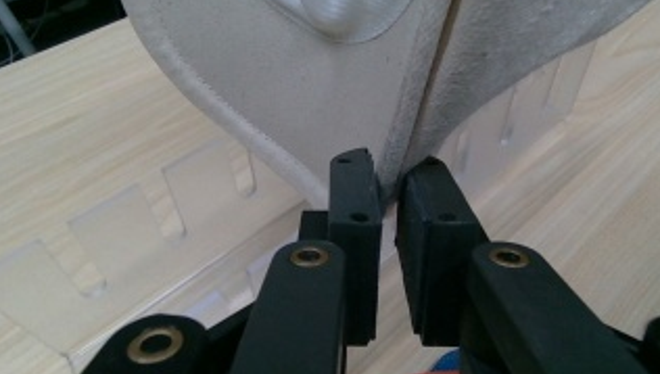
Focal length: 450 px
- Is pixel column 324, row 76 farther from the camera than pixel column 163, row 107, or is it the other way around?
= pixel column 163, row 107
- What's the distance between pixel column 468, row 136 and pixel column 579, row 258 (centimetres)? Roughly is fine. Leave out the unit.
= 8
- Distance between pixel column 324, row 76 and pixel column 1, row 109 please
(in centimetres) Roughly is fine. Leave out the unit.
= 31
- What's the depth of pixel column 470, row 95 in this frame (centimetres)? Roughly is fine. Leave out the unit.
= 9
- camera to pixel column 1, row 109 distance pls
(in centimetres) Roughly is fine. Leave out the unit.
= 34
